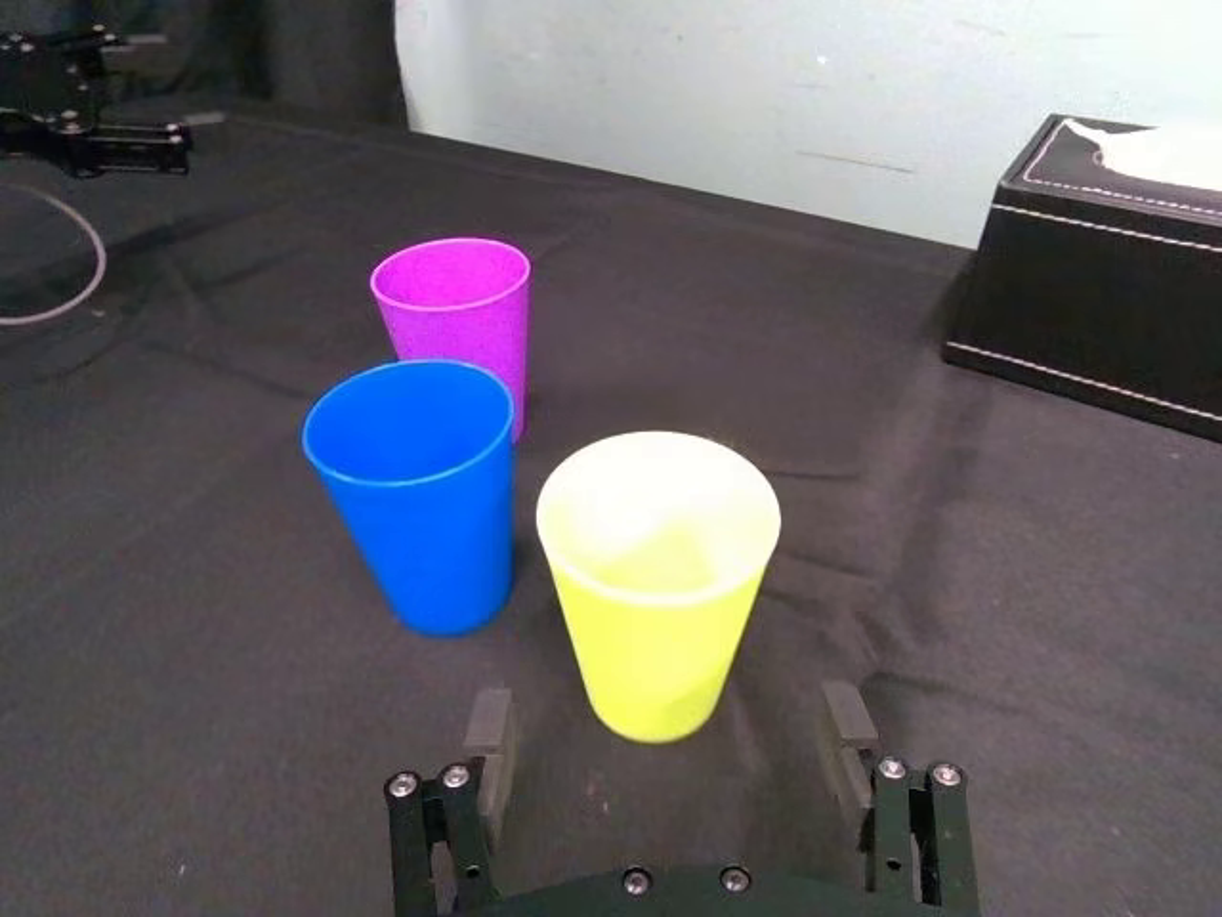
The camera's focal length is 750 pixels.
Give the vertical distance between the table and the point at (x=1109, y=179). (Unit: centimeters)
Its height is 9.6 cm.
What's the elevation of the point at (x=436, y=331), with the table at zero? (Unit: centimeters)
Its height is 7.4 cm.
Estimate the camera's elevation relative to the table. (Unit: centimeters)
The camera is at 22.1 cm.
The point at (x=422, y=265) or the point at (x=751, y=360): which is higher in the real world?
The point at (x=422, y=265) is higher.
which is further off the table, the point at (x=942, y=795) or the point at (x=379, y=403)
It's the point at (x=942, y=795).
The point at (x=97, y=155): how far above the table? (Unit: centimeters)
Its height is 9.8 cm.
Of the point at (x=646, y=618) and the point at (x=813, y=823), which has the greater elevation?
The point at (x=646, y=618) is higher.
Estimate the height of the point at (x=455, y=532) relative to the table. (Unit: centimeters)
Its height is 5.8 cm.
